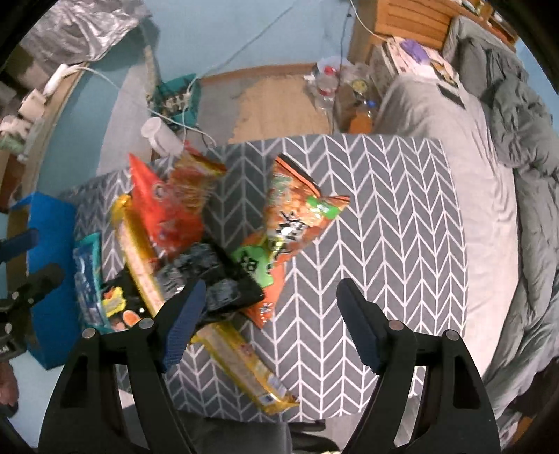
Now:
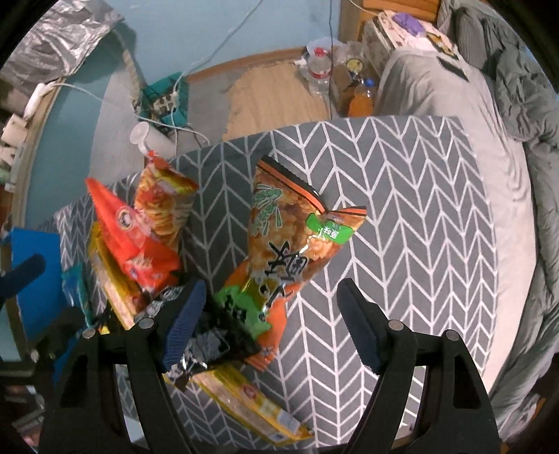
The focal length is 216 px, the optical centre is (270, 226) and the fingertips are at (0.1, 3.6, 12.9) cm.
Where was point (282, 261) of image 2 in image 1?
[288, 224]
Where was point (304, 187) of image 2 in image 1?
[307, 178]
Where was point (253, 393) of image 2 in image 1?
[249, 352]
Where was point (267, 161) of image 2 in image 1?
[282, 158]
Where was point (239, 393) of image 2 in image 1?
[237, 349]
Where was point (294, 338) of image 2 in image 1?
[288, 303]
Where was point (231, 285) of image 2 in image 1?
[246, 245]
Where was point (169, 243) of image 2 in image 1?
[195, 214]
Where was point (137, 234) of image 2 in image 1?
[168, 205]
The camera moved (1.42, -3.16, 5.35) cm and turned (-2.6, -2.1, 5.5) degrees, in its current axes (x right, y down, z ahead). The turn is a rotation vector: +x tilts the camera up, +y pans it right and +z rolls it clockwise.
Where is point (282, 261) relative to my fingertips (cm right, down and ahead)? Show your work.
In image 1: (288, 224)
Lens distortion: small
Corrected for the turn = (288, 224) rotated by (2.6, 2.1, -5.5) degrees = (295, 212)
Disparity in y = 212 - 261 = -49 px
Pixels from centre = 212 - 226 = -14 px
Depth = (focal length · move down - pixels from centre · move ahead) / disparity = (216 · (-3.16) - (-14) · 5.35) / (-49) = (-682.56 - (-74.9)) / (-49) = -607.66 / (-49) = 12.4 cm
Right of the camera = (x - centre x) · depth / focal length = (282 - 270) · 12.4 / 216 = 0.7 cm
Down from the camera = (y - centre y) · depth / focal length = (261 - 226) · 12.4 / 216 = 2.0 cm
From the fingertips = (right, down, depth) - fingertips = (0.7, 2.0, 12.4) - (0.1, 3.6, 12.9) = (0.6, -1.6, -0.5) cm
Would closing now pinch that exact spot? maybe
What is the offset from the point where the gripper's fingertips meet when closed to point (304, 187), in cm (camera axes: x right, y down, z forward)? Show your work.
In image 1: (307, 178)
Lens distortion: small
Corrected for the turn = (307, 178) rotated by (2.6, 2.1, -5.5) degrees = (310, 163)
Disparity in y = 163 - 187 = -24 px
Pixels from centre = 163 - 226 = -63 px
Depth = (focal length · move down - pixels from centre · move ahead) / disparity = (216 · (-3.16) - (-63) · 5.35) / (-24) = (-682.56 - (-337.05)) / (-24) = -345.51 / (-24) = 14.4 cm
Right of the camera = (x - centre x) · depth / focal length = (304 - 270) · 14.4 / 216 = 2.3 cm
Down from the camera = (y - centre y) · depth / focal length = (187 - 226) · 14.4 / 216 = -2.6 cm
From the fingertips = (right, down, depth) - fingertips = (2.3, -2.6, 14.4) - (0.1, 3.6, 12.9) = (2.2, -6.2, 1.5) cm
Would closing now pinch that exact spot? no
